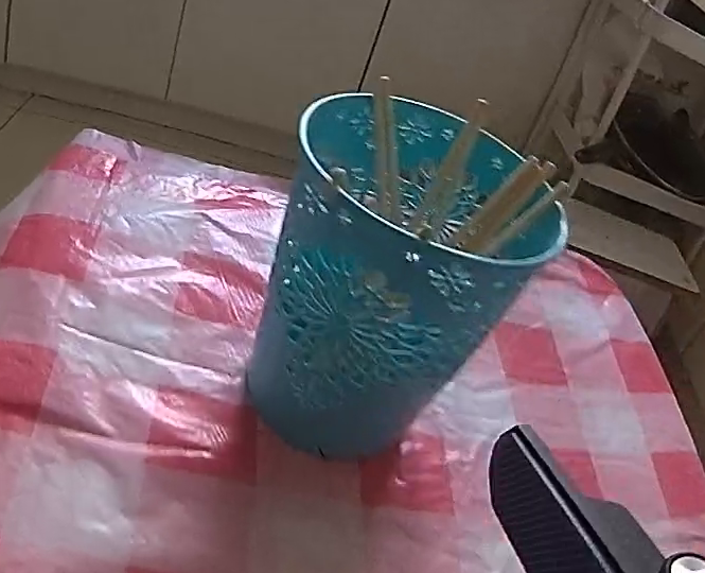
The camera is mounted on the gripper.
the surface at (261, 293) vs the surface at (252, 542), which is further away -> The surface at (261, 293).
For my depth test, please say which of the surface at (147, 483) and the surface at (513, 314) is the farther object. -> The surface at (513, 314).
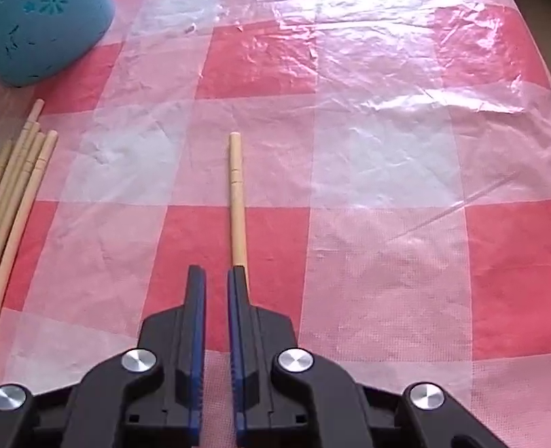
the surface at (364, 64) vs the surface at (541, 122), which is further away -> The surface at (364, 64).
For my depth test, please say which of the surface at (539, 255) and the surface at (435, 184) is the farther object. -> The surface at (435, 184).
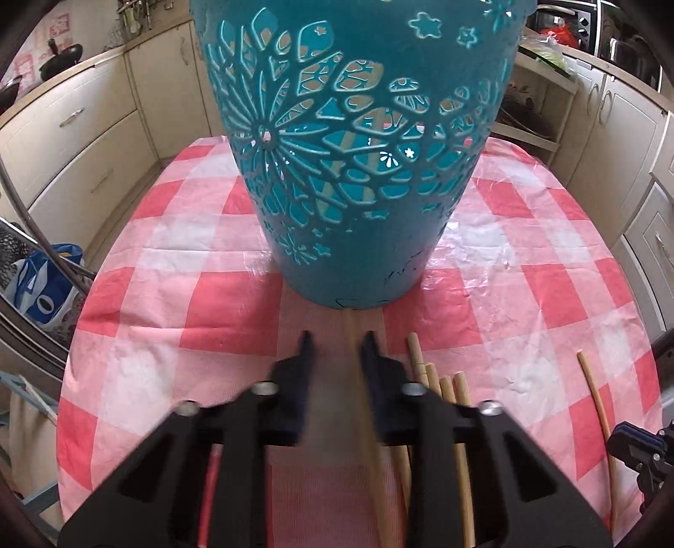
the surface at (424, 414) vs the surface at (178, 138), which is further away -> The surface at (178, 138).
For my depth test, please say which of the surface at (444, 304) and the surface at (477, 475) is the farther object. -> The surface at (444, 304).
